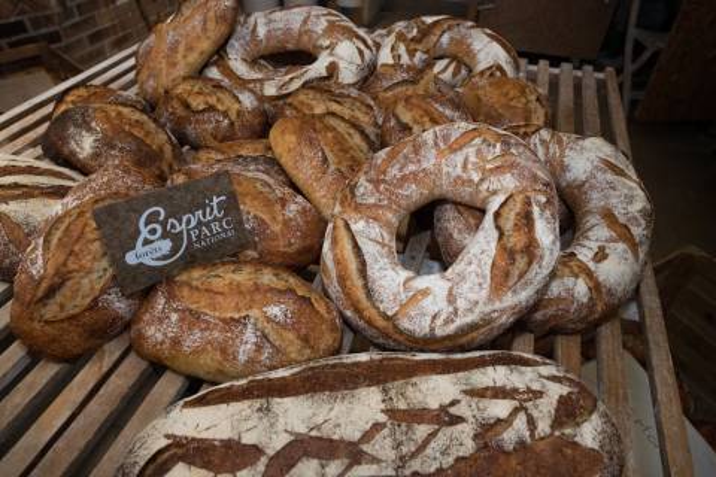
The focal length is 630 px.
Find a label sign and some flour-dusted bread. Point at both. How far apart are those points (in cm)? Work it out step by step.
Label sign: at (172, 230), depth ≈ 64.9 cm
Flour-dusted bread: at (234, 321), depth ≈ 64.0 cm
Difference across the image ≈ 11.3 cm
Depth difference = 64.9 - 64.0 = 0.9 cm
Distance = √(difference across the image² + depth difference²) = √(11.3² + 0.9²) = 11.3 cm
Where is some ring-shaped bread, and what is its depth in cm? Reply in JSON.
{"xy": [482, 263], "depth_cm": 63.4}
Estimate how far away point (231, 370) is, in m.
0.64
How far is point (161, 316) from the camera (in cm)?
65.2
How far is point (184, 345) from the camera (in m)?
0.64
